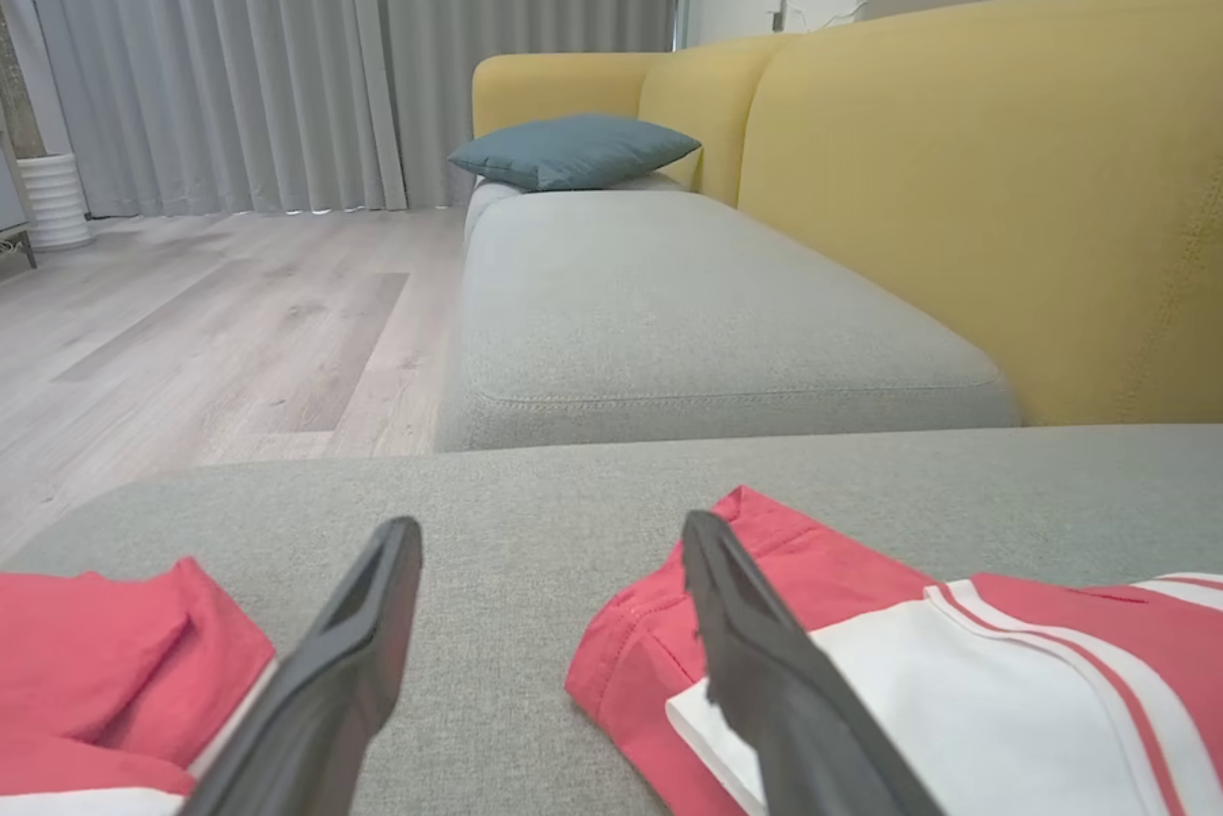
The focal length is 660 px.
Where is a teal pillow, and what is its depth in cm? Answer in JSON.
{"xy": [581, 151], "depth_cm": 155.9}
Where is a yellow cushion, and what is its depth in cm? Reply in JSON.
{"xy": [1106, 164], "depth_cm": 56.4}
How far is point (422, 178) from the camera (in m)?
3.504
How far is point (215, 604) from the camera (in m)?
0.247
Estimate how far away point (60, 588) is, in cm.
28.0
